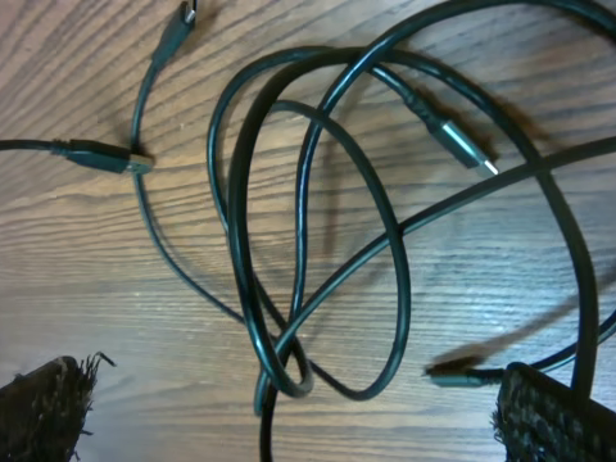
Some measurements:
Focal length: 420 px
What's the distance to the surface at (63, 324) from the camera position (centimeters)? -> 36.0 cm
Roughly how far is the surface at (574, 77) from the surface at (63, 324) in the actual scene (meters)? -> 0.399 m
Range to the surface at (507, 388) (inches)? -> 3.7 in
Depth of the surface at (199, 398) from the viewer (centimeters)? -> 31.9 cm
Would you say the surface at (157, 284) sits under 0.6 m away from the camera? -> yes
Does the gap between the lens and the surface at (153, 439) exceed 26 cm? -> yes
